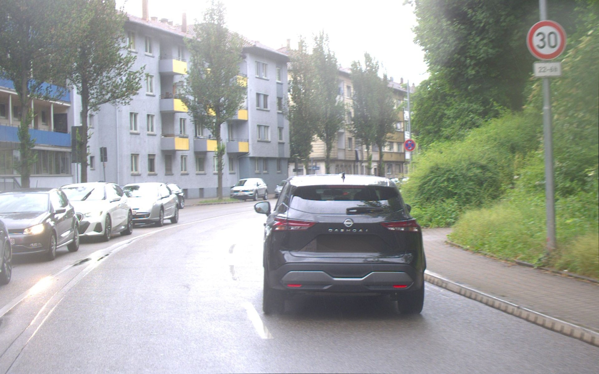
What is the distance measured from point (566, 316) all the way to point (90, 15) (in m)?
33.2

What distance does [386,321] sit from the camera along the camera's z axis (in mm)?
11798

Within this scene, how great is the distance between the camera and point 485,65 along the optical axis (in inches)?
1652

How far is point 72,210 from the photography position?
2180 cm

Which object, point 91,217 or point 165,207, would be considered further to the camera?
point 165,207

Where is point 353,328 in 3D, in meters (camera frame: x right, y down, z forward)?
(0.59, 1.51, 11.16)

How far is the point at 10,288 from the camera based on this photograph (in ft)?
51.9

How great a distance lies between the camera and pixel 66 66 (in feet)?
140

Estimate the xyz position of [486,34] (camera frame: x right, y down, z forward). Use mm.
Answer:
(7453, -5825, 42164)

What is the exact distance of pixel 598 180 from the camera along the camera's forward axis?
22.7 metres

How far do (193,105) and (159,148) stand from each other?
16.3 ft

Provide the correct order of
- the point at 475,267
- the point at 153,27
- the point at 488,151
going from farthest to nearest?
the point at 153,27 > the point at 488,151 > the point at 475,267

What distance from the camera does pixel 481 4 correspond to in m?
41.7

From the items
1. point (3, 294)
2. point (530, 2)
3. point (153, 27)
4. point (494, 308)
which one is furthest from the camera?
point (153, 27)

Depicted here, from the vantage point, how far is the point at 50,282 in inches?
656

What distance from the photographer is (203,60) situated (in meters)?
70.2

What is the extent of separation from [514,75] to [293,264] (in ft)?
109

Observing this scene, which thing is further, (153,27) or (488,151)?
(153,27)

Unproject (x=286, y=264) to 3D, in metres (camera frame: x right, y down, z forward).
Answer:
(-0.12, 0.84, 11.12)

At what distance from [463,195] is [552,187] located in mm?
4949

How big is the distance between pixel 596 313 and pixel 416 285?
203 cm

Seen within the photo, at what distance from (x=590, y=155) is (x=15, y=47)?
2392 cm

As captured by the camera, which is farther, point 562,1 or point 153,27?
point 153,27
